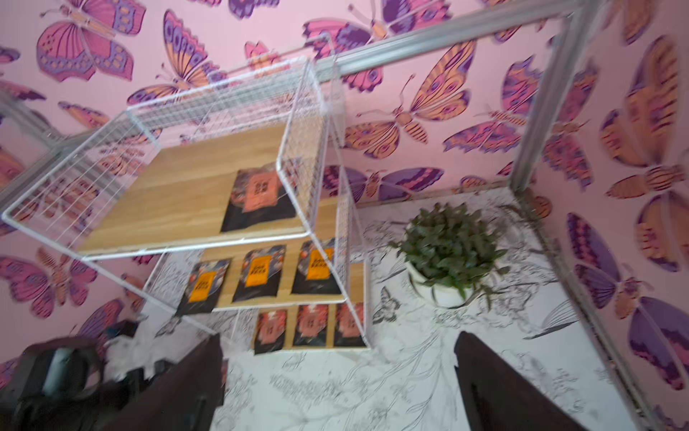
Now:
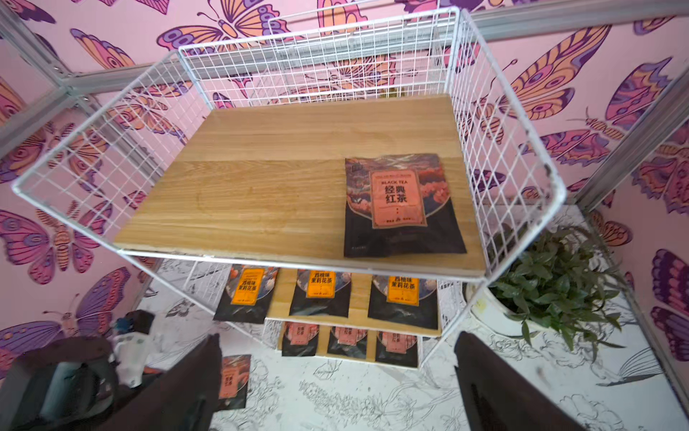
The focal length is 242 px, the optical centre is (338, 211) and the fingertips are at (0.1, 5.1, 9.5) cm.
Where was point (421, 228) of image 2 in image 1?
[271, 207]
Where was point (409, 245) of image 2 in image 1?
[261, 218]
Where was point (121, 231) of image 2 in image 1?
[85, 243]
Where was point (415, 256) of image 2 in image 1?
[263, 225]
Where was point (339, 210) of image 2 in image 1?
[226, 205]
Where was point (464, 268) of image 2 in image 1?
[291, 227]
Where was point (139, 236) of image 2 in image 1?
[96, 244]
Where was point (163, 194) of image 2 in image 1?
[115, 214]
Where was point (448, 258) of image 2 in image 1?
[283, 222]
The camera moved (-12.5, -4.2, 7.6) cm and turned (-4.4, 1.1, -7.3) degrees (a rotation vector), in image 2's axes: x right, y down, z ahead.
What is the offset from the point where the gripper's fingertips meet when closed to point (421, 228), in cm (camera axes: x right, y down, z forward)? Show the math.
Match in image 1: (271, 207)
Lens distortion: small
With the camera's turn undone = (271, 207) rotated by (4.4, -1.1, 7.3) degrees = (268, 179)
Disparity in x = 268 − 421 = -153 px
Pixels from centre = 268 − 338 = -70 px
Depth = (focal length × move right − pixels from centre × move ahead) ÷ disparity = (242 × (-12.5) − (-70) × 7.6) ÷ (-153) = (-3025 − (-532)) ÷ (-153) = -2493 ÷ (-153) = 16.3 cm
Right of the camera = (x − centre x) × depth ÷ focal length = (421 − 338) × 16.3 ÷ 242 = 5.6 cm
Down from the camera = (y − centre y) × depth ÷ focal length = (228 − 211) × 16.3 ÷ 242 = 1.1 cm
From the fingertips = (right, down, depth) − fingertips = (5.6, 1.1, 16.3) − (0.1, 5.1, 9.5) = (5.5, -4.0, 6.8) cm
Would the fingertips close on that exact spot? no
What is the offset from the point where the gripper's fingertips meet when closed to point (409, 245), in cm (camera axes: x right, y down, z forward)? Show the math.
Match in image 1: (261, 218)
Lens distortion: small
With the camera's turn undone = (261, 218) rotated by (4.4, -1.1, 7.3) degrees = (257, 189)
Disparity in x = 257 − 409 = -152 px
Pixels from centre = 257 − 338 = -81 px
Depth = (focal length × move right − pixels from centre × move ahead) ÷ disparity = (242 × (-12.5) − (-81) × 7.6) ÷ (-152) = (-3025 − (-615.6)) ÷ (-152) = -2409.4 ÷ (-152) = 15.9 cm
Right of the camera = (x − centre x) × depth ÷ focal length = (409 − 338) × 15.9 ÷ 242 = 4.7 cm
Down from the camera = (y − centre y) × depth ÷ focal length = (245 − 211) × 15.9 ÷ 242 = 2.2 cm
From the fingertips = (right, down, depth) − fingertips = (4.7, 2.2, 15.9) − (0.1, 5.1, 9.5) = (4.6, -2.9, 6.4) cm
Would the fingertips close on that exact spot? no
